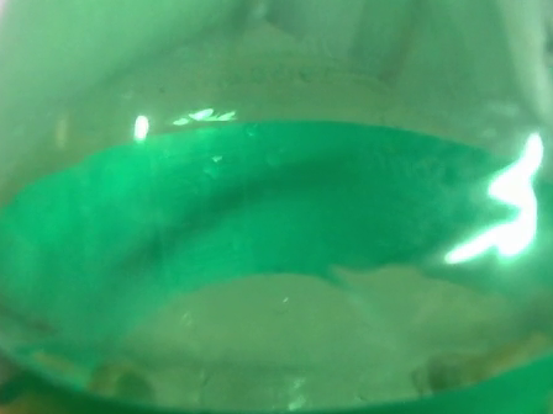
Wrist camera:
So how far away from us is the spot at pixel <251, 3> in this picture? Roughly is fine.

31 cm

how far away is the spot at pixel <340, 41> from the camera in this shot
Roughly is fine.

31 cm

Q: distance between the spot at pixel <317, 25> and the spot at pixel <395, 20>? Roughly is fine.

5 cm

